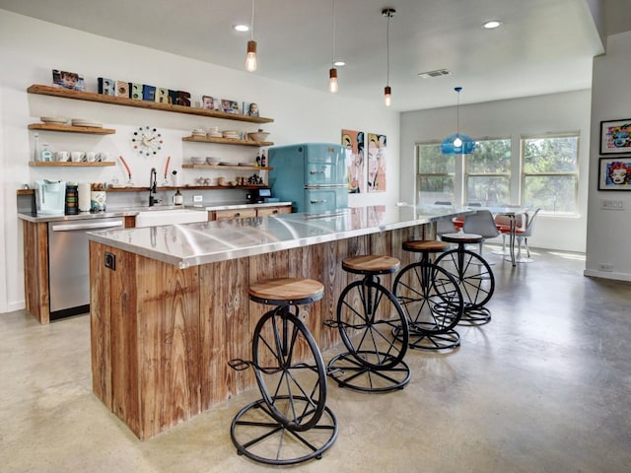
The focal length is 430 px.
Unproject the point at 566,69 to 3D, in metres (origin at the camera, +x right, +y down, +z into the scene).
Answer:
(3.42, -2.28, 5.92)

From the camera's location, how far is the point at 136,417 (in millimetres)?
2080

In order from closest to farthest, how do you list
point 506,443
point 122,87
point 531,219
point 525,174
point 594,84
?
1. point 506,443
2. point 122,87
3. point 594,84
4. point 531,219
5. point 525,174

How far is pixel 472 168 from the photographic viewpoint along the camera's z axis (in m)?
8.53

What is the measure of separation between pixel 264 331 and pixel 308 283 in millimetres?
628

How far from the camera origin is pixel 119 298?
211 centimetres

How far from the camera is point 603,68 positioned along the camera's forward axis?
17.3 ft

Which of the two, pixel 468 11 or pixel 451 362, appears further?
pixel 468 11

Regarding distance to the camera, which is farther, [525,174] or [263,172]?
[525,174]

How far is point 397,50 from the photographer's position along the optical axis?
4.95 meters

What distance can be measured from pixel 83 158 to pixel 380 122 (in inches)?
234

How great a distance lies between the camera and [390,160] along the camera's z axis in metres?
9.25

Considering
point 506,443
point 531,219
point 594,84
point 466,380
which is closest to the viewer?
point 506,443

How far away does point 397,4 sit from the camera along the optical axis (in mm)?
3672

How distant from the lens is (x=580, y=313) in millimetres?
4031

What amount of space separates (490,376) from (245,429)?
156cm

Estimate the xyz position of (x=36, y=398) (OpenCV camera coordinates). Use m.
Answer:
(-1.58, 0.92, 2.46)

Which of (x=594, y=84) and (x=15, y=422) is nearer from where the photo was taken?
(x=15, y=422)

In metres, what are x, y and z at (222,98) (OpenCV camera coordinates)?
(-1.23, -1.83, 5.73)

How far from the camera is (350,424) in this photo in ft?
7.20

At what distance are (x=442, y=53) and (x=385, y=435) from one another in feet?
14.7

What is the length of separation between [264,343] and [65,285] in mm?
2414

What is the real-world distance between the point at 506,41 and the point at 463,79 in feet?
5.50
